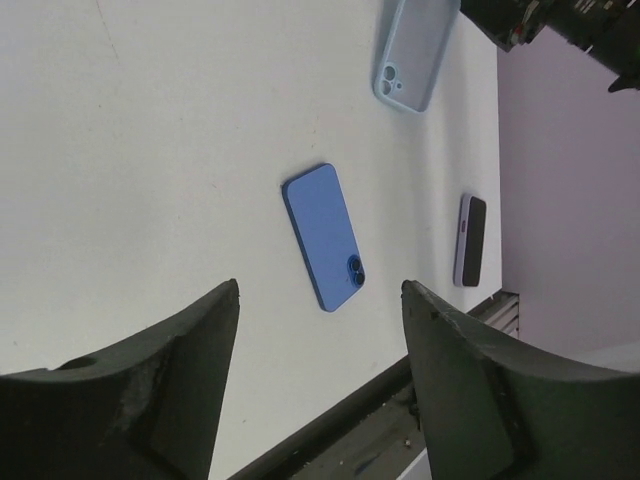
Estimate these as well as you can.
Operator: Estimate the distance from the camera to point (375,357). [centimeters] Leave out the unit.
Robot: 48.4
Operator: Check: point (62,167) nearer than 10 cm to camera? Yes or no?
Robot: no
Operator: Camera distance of point (503,384) (centimeters)? Leave out the unit.
Robot: 6.5
Operator: How far back from the lens is point (511,240) (centimeters)? Leave out the unit.
Robot: 80.9
Operator: Length of the straight line joining point (375,357) and point (511,240) (centimeters)? Leave out the unit.
Robot: 48.4
